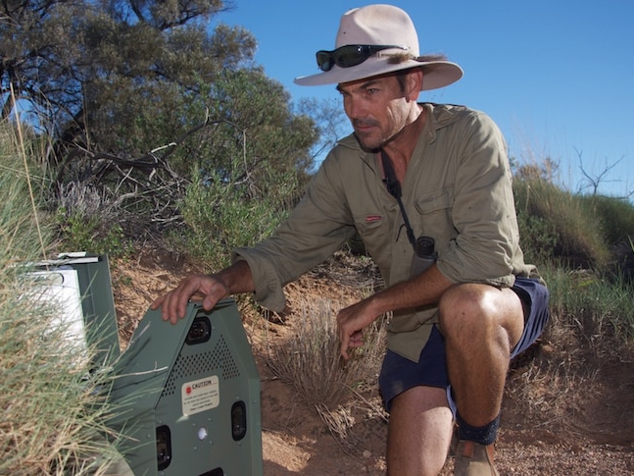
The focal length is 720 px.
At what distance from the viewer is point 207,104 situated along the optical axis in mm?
6582

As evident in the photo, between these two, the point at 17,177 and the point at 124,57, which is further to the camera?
the point at 124,57

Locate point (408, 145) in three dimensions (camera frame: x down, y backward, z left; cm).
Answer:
(-40, -313, -40)

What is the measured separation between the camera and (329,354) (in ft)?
13.2

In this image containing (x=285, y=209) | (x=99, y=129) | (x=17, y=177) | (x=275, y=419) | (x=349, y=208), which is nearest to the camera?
(x=17, y=177)

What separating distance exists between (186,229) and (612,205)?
612 centimetres

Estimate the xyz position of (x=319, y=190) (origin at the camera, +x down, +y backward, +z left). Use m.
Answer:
(-0.22, -3.30, -0.01)

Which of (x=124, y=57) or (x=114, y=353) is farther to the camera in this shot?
(x=124, y=57)

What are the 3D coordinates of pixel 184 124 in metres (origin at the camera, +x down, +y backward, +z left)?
(-1.07, -6.74, 1.24)

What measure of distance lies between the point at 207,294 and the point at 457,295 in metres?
0.89

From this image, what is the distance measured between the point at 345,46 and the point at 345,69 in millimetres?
97

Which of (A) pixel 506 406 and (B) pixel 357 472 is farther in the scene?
(A) pixel 506 406

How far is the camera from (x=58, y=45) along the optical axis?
1101 centimetres

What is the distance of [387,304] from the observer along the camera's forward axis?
2661 mm

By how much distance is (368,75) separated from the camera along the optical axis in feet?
9.17

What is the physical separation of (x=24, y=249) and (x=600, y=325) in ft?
12.9

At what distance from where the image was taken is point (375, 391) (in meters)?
4.23

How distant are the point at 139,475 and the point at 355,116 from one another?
1603mm

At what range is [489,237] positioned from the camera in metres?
2.63

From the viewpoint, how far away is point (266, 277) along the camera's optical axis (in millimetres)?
2982

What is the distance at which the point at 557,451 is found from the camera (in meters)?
3.94

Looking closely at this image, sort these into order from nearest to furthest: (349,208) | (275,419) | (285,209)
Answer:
(349,208) < (275,419) < (285,209)

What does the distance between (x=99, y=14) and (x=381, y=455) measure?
11.0m
